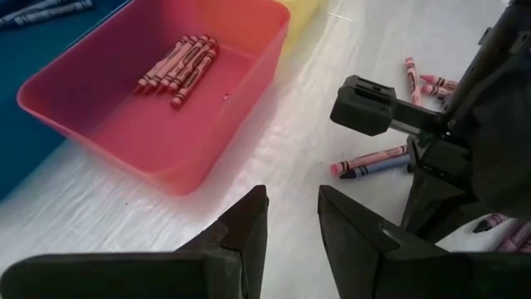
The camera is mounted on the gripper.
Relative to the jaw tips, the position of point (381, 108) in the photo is higher.
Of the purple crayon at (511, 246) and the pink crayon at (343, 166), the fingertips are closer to the pink crayon.
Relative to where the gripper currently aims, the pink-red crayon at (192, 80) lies 0.085 metres to the left and 0.032 metres up.
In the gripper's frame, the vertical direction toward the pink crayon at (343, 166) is down.
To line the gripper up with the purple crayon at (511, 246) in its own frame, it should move 0.180 metres to the right and 0.085 metres down.
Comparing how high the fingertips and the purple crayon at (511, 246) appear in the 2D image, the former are higher.
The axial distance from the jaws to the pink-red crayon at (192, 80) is 0.175 metres.
